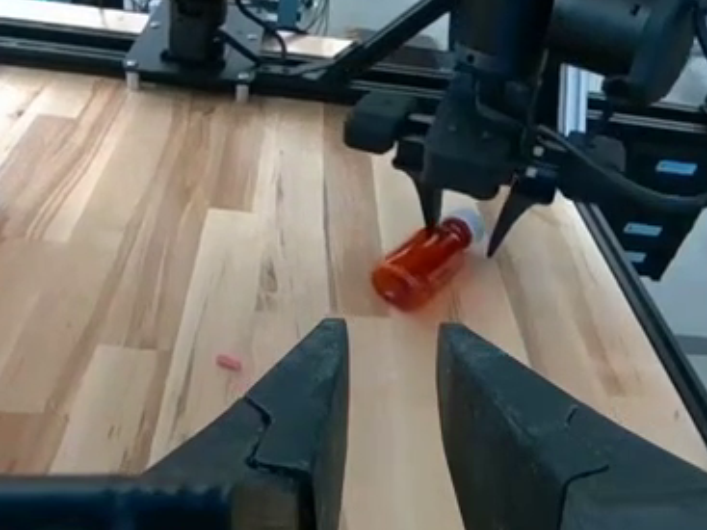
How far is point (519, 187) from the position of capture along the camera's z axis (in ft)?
1.405

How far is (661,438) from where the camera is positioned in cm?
37.7

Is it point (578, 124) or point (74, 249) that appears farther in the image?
point (578, 124)

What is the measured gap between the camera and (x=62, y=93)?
59.0cm

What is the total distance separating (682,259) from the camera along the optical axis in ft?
7.204

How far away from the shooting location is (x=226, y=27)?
0.674 metres

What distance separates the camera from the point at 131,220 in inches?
18.12

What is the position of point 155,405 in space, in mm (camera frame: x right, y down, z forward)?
(-109, 77, 342)

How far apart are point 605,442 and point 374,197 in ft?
1.553

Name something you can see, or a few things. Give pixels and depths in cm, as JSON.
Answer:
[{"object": "red bottle", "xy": [420, 259], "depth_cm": 44.4}]

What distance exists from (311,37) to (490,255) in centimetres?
41.3

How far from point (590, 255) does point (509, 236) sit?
6.8 cm

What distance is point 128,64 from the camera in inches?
24.04

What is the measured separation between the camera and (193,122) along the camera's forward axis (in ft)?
1.927

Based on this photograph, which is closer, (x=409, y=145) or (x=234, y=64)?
(x=409, y=145)

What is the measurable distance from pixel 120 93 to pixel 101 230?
0.223m

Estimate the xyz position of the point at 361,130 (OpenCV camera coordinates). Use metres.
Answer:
(0.005, -0.096, 0.441)

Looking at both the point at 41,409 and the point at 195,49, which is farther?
the point at 195,49
